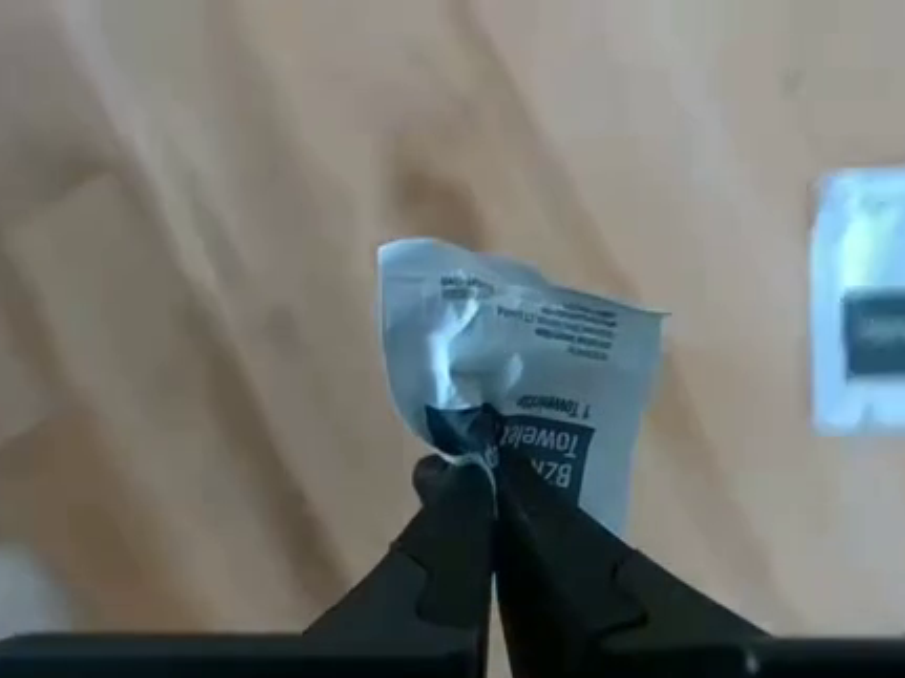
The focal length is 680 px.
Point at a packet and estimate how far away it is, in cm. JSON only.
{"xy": [523, 357], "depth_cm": 10.7}
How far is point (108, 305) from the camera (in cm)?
18.1
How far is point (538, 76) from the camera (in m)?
0.15
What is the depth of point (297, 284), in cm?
17.1
